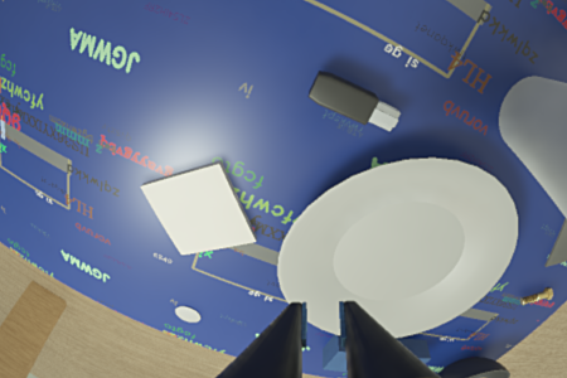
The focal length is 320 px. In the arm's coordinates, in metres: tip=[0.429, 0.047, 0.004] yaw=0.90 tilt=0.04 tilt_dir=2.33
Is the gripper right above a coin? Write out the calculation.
Coin: pixel (188, 314)
Where the gripper would land: (319, 210)
Offset right in the picture: about -0.126 m
Offset up in the picture: about -0.131 m
Picture right, in the arm's axes = (cos(yaw), sin(yaw)) = (cos(0.90), sin(0.90)) = (0.622, 0.783)
Picture up, in the arm's axes = (-sin(yaw), cos(yaw)) = (-0.783, 0.622)
Move = offset right * picture right + offset up * picture up = -0.126 * (0.622, 0.783) + (-0.131) * (-0.783, 0.622) = (0.024, -0.180) m
Goal = tip + move = (0.429, 0.047) + (0.024, -0.180) = (0.453, -0.133) m
Distance to move = sqrt(0.024^2 + (-0.180)^2) = 0.182 m
Lined up (within 0.02 m)? 0.182 >= 0.02, so no
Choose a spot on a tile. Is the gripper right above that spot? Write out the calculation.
Tile: pixel (199, 209)
Where the gripper would land: (319, 210)
Offset right in the picture: about -0.080 m
Offset up in the picture: about -0.006 m
Picture right, in the arm's axes = (cos(yaw), sin(yaw)) = (cos(0.90), sin(0.90)) = (0.622, 0.783)
Picture up, in the arm's axes = (-sin(yaw), cos(yaw)) = (-0.783, 0.622)
Move = offset right * picture right + offset up * picture up = -0.080 * (0.622, 0.783) + (-0.006) * (-0.783, 0.622) = (-0.045, -0.066) m
Goal = tip + move = (0.429, 0.047) + (-0.045, -0.066) = (0.384, -0.019) m
Distance to move = sqrt((-0.045)^2 + (-0.066)^2) = 0.080 m
Lined up (within 0.02 m)? 0.080 >= 0.02, so no
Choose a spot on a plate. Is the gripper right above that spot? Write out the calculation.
Plate: pixel (401, 245)
Where the gripper would land: (319, 210)
Offset right in the picture: about 0.058 m
Offset up in the picture: about -0.043 m
Picture right, in the arm's axes = (cos(yaw), sin(yaw)) = (cos(0.90), sin(0.90)) = (0.622, 0.783)
Picture up, in the arm's axes = (-sin(yaw), cos(yaw)) = (-0.783, 0.622)
Move = offset right * picture right + offset up * picture up = 0.058 * (0.622, 0.783) + (-0.043) * (-0.783, 0.622) = (0.070, 0.019) m
Goal = tip + move = (0.429, 0.047) + (0.070, 0.019) = (0.499, 0.066) m
Distance to move = sqrt(0.070^2 + 0.019^2) = 0.073 m
Lined up (within 0.02 m)? 0.073 >= 0.02, so no
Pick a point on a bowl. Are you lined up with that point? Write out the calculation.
Bowl: pixel (473, 369)
Where the gripper would land: (319, 210)
Offset right in the picture: about 0.169 m
Offset up in the picture: about -0.230 m
Picture right, in the arm's axes = (cos(yaw), sin(yaw)) = (cos(0.90), sin(0.90)) = (0.622, 0.783)
Picture up, in the arm's axes = (-sin(yaw), cos(yaw)) = (-0.783, 0.622)
Move = offset right * picture right + offset up * picture up = 0.169 * (0.622, 0.783) + (-0.230) * (-0.783, 0.622) = (0.285, -0.011) m
Goal = tip + move = (0.429, 0.047) + (0.285, -0.011) = (0.714, 0.036) m
Distance to move = sqrt(0.285^2 + (-0.011)^2) = 0.285 m
Lined up (within 0.02 m)? 0.285 >= 0.02, so no
